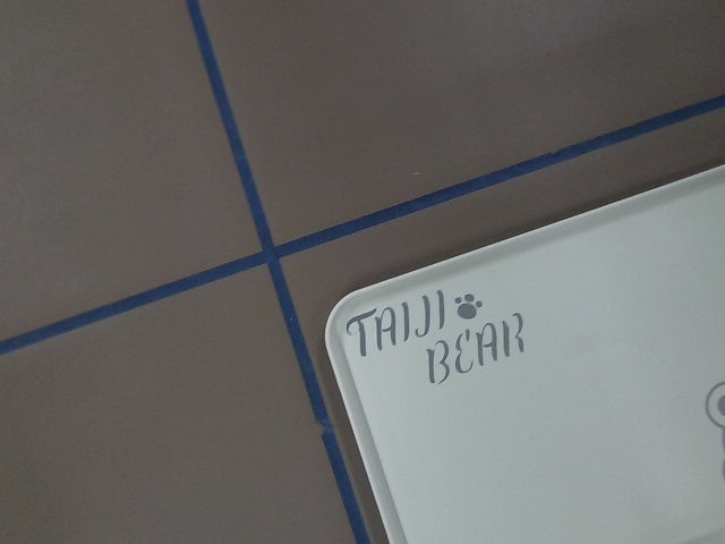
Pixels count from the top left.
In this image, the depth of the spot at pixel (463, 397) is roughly 399 millimetres.
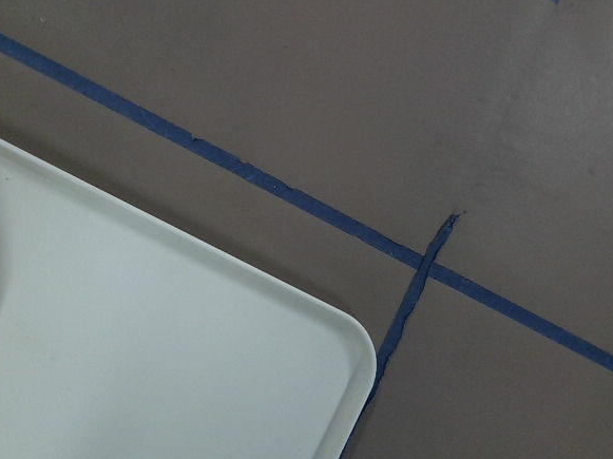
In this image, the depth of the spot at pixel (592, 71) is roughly 339 millimetres.
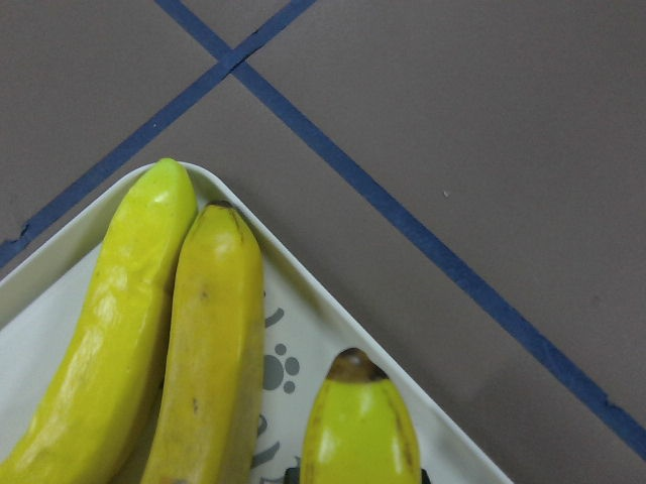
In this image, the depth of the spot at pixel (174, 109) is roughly 240 millimetres.
